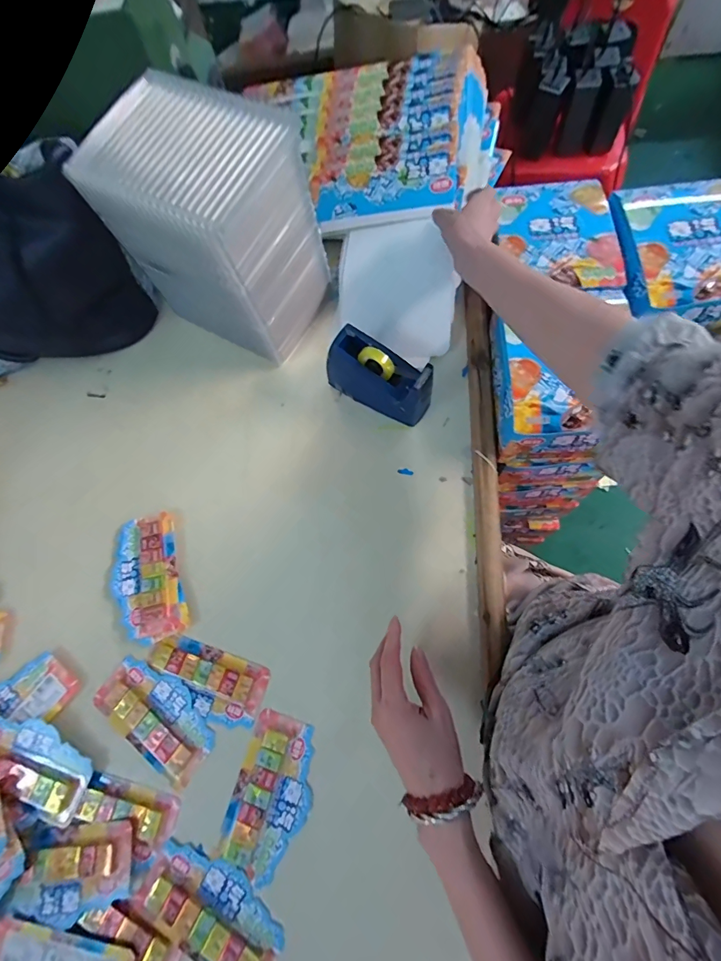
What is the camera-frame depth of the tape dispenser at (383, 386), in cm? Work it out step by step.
Edges: (328, 352), (430, 403)
True span parallel to the image plane ≈ 14.5 cm
Span in pixels = sqrt((430 - 328)^2 + (403 - 352)^2) = 114 px
Focal length ≈ 410 px
Depth = focal length * true span / span in pixels = 410 * 14.5 / 114 = 52.1 cm
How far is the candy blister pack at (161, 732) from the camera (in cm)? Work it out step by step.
Edges: (113, 674), (207, 756)
True span parallel to the image plane ≈ 13.9 cm
Span in pixels = sqrt((207 - 113)^2 + (756 - 674)^2) = 125 px
Depth = focal length * true span / span in pixels = 410 * 13.9 / 125 = 45.6 cm
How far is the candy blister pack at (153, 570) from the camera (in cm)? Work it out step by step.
Edges: (133, 519), (154, 643)
True span parallel to the image plane ≈ 15.4 cm
Span in pixels = sqrt((154 - 133)^2 + (643 - 519)^2) = 126 px
Depth = focal length * true span / span in pixels = 410 * 15.4 / 126 = 50.1 cm
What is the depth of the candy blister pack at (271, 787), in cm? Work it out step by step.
Edges: (310, 725), (254, 886)
True span parallel to the image plane ≈ 17.6 cm
Span in pixels = sqrt((310 - 254)^2 + (886 - 725)^2) = 170 px
Depth = focal length * true span / span in pixels = 410 * 17.6 / 170 = 42.4 cm
